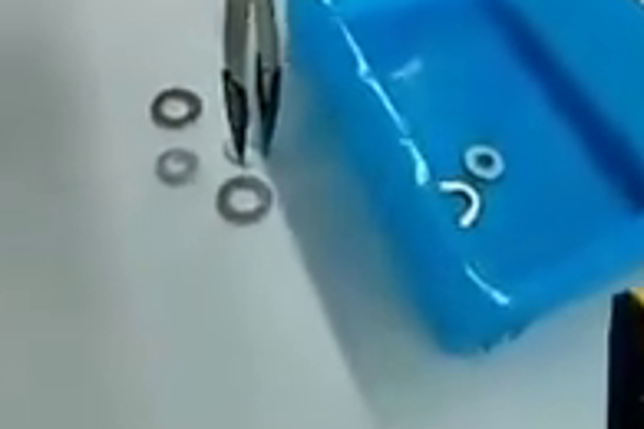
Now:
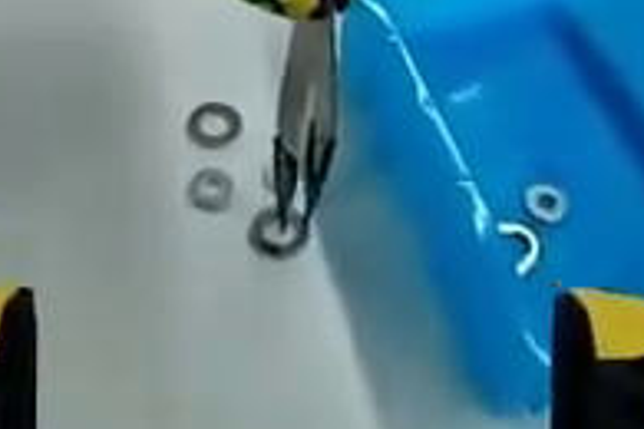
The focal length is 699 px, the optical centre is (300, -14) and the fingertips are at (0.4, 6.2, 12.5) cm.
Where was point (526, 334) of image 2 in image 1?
[468, 272]
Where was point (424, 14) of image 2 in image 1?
out of view
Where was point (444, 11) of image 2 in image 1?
out of view
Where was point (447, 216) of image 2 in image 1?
[392, 172]
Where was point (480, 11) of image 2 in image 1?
out of view
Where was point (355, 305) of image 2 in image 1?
[318, 264]
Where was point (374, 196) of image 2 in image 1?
[325, 158]
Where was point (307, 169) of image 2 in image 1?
[258, 100]
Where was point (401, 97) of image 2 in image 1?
[343, 68]
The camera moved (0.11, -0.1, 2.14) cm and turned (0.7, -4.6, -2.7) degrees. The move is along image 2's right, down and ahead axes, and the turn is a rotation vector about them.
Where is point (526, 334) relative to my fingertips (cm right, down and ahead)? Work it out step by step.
Same point in image 1: (468, 272)
Lens distortion: too large to triangulate
Depth ≈ 13.6 cm
Right of the camera ≈ 5.0 cm
Down from the camera ≈ 7.8 cm
Offset = (right, down, depth) - fingertips = (5.0, 7.8, 13.6) - (0.4, 6.2, 12.5) = (4.6, 1.6, 1.1) cm
Is that point where the fingertips would close? maybe
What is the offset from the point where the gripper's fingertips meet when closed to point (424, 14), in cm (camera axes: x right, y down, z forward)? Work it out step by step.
Same point in image 1: out of view, so can't triangulate
Depth ≈ 27.3 cm
Right of the camera = (x - centre x) × depth / focal length = (424 - 300) × 27.3 / 699 = 4.8 cm
Down from the camera = (y - centre y) × depth / focal length = (14 - (-14)) × 27.3 / 699 = 1.1 cm
Offset = (right, down, depth) - fingertips = (4.8, 1.1, 27.3) - (0.4, 6.2, 12.5) = (4.4, -5.1, 14.8) cm
Is that point where the fingertips would close? no
